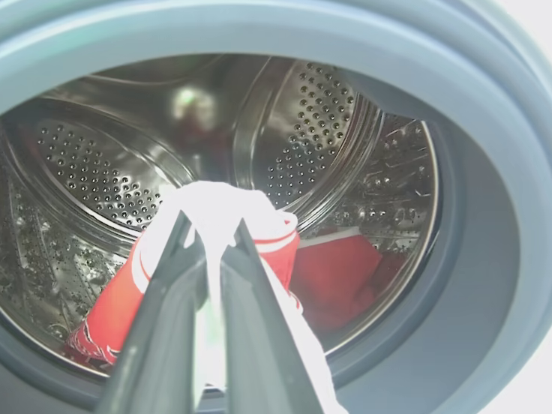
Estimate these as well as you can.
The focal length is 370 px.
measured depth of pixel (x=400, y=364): 29.0cm.
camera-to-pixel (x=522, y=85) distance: 12.1cm.
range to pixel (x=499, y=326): 22.4cm.
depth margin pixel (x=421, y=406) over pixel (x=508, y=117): 13.5cm.
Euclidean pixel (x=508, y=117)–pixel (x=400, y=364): 21.5cm.
